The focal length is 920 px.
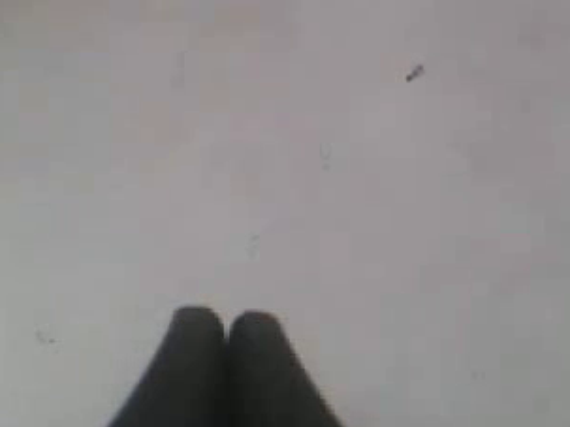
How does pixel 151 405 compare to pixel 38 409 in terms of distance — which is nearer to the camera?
pixel 151 405

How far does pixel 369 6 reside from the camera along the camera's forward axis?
0.314 m

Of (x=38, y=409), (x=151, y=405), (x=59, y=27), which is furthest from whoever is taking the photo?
(x=59, y=27)

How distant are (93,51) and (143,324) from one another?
0.097 m

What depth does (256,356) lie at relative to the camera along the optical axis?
0.341 feet

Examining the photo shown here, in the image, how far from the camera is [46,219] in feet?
0.970

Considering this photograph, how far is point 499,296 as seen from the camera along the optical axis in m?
0.283

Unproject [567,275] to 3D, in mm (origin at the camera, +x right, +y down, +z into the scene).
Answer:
(83, 18, 284)

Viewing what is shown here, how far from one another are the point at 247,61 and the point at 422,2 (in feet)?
0.206

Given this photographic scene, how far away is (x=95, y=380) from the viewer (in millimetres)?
279

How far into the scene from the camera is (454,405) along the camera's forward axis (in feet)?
0.897

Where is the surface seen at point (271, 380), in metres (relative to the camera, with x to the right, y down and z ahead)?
(-0.001, 0.017, 0.099)

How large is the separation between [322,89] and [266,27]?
0.031m

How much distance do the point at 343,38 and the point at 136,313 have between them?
114mm

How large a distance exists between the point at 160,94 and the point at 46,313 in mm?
80

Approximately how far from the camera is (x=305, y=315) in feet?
0.929

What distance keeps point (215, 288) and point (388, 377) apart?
0.188ft

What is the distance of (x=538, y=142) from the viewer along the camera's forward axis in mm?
297

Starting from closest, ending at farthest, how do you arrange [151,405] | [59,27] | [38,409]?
[151,405] < [38,409] < [59,27]

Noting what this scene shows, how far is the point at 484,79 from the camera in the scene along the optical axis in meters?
0.304

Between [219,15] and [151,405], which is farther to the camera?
[219,15]

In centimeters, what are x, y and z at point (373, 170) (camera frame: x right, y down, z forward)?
(2.8, -1.4, 29.6)
